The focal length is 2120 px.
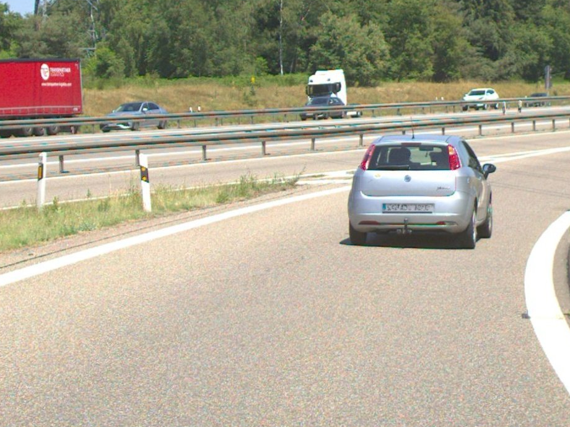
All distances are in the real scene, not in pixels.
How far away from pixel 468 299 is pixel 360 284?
1.98 meters

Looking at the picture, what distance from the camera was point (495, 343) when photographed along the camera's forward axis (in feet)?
55.0

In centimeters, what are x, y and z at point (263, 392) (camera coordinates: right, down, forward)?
(-13, 109, 1309)

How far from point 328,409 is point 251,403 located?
48cm

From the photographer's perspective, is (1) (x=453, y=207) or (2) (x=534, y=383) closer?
(2) (x=534, y=383)

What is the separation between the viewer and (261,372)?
1417 cm

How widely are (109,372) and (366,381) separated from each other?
1710mm

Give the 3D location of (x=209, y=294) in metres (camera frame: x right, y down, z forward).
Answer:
(-0.72, 0.78, 20.50)

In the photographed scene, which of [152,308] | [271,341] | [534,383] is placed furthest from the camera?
[152,308]

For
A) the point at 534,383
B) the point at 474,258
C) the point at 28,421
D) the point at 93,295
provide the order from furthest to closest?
1. the point at 474,258
2. the point at 93,295
3. the point at 534,383
4. the point at 28,421

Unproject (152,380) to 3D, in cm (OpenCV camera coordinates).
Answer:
(-85, 107, 1367)

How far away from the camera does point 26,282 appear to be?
843 inches

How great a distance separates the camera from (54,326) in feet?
56.3

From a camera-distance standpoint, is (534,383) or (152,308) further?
(152,308)

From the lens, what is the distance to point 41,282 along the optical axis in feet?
70.6

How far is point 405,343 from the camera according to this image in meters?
16.5

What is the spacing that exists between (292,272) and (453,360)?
8373 millimetres

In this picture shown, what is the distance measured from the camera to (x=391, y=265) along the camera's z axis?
25.0m

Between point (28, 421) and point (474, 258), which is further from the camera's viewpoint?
point (474, 258)

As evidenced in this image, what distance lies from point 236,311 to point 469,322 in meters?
2.09

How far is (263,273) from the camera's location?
925 inches

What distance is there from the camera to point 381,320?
60.4 feet

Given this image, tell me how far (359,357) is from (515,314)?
174 inches
